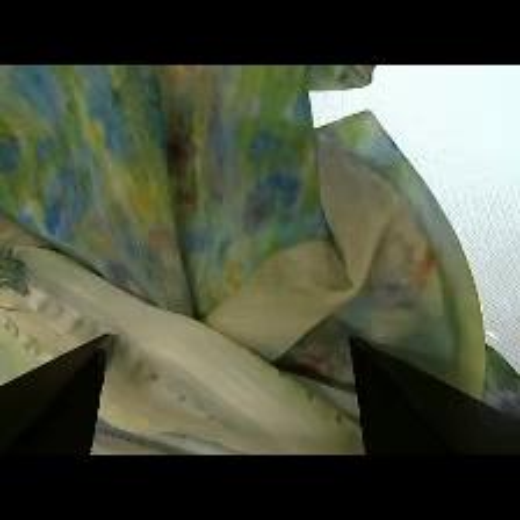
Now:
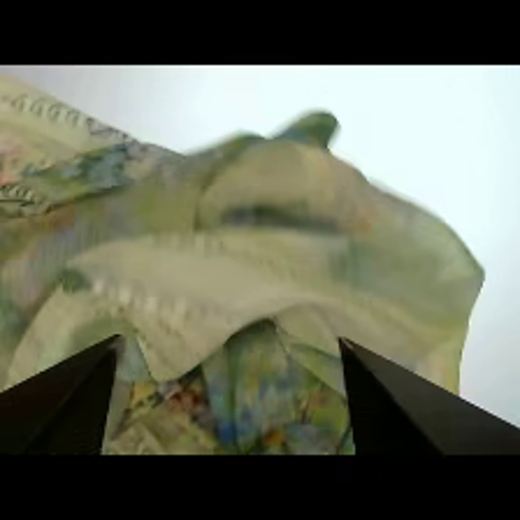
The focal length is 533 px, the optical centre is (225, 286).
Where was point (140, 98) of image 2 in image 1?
out of view
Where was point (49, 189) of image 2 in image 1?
out of view
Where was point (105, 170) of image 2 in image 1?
out of view
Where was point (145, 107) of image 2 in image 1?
out of view
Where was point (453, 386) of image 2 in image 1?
out of view
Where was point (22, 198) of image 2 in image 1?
out of view
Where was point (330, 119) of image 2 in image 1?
out of view
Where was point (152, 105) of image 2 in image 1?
out of view
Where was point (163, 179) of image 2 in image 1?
out of view
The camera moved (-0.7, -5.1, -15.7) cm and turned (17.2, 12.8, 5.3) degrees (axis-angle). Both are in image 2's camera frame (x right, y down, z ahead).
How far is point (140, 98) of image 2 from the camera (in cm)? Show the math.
Same point in image 1: out of view, so can't triangulate
Depth ≈ 28.3 cm
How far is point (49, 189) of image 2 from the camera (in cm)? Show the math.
Same point in image 1: out of view, so can't triangulate
Depth ≈ 28.8 cm
